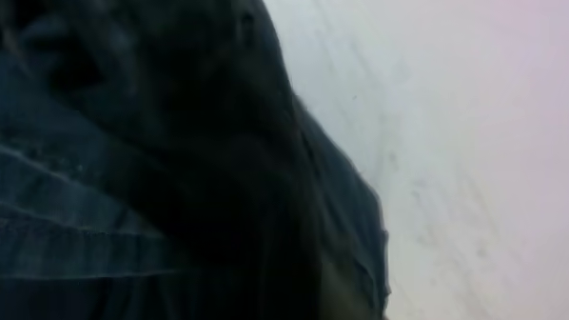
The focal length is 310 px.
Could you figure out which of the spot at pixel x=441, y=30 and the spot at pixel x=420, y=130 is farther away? The spot at pixel x=420, y=130.
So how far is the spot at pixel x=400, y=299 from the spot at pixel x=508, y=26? 0.327 m.
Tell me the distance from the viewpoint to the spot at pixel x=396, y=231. 0.330 m.
